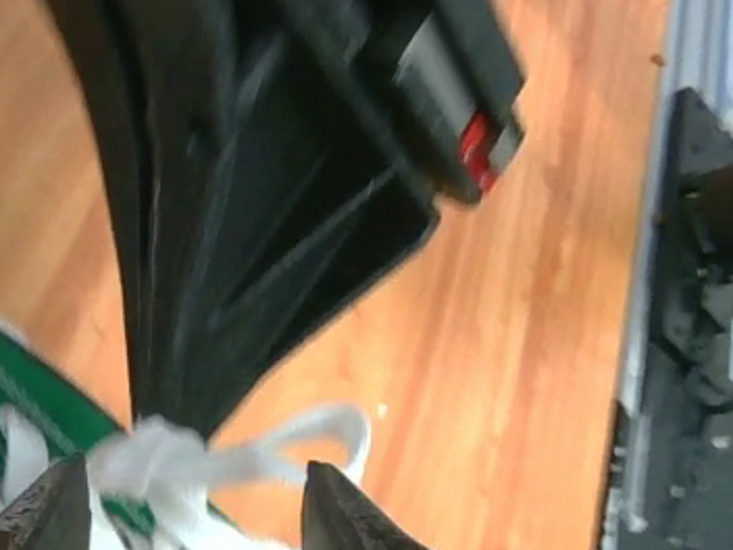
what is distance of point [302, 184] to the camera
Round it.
The camera is 18 cm from point [302, 184].

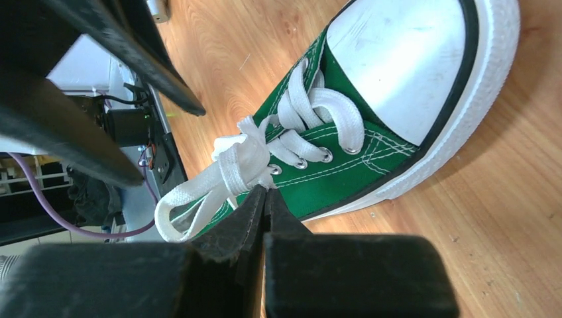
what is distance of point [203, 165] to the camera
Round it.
The camera is 36 cm from point [203, 165].

